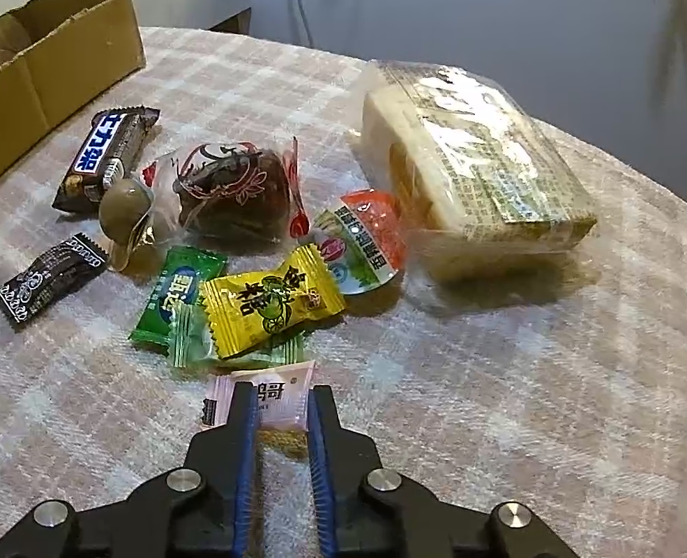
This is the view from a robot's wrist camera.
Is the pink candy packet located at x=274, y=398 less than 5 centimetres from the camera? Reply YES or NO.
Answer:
NO
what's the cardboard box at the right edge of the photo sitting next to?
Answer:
the box is at the left edge
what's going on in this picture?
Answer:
a black gripper is reaching toward a bunch of wrapped snacks and candies on a table covered with a checked cloth, with a big clear package of bread and part of a cardboard box nearby.
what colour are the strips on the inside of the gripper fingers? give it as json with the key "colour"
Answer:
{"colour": "blue"}
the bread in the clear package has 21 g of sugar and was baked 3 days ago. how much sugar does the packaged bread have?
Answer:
the packaged bread has 21 g of sugar.
